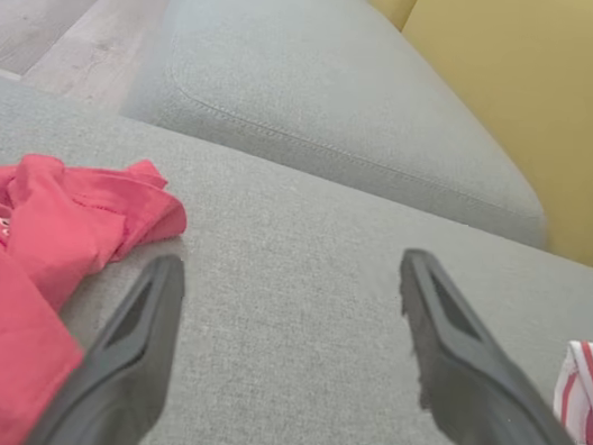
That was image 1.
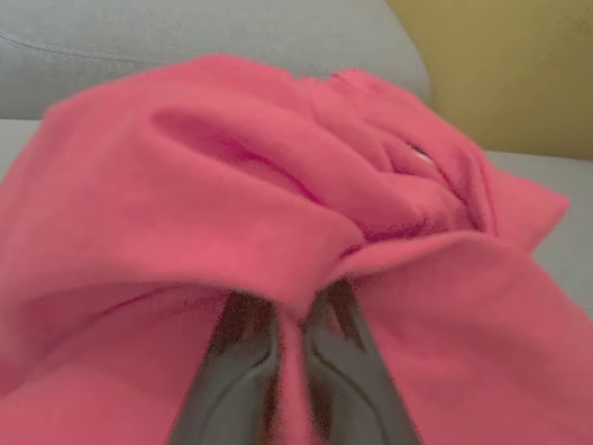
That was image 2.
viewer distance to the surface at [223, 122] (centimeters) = 8.8
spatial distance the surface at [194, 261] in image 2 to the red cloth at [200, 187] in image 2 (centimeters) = 1.2
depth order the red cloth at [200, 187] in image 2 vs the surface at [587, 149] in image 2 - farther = surface at [587, 149] in image 2
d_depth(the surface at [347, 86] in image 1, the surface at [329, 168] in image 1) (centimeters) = 9.9
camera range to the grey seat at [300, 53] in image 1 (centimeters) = 76.0
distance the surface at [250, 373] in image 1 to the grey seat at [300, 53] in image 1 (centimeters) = 60.0
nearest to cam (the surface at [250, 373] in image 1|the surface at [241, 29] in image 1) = surface at [250, 373] in image 1
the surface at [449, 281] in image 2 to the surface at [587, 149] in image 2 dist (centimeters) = 81.8
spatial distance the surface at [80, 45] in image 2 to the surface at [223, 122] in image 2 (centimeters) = 45.9
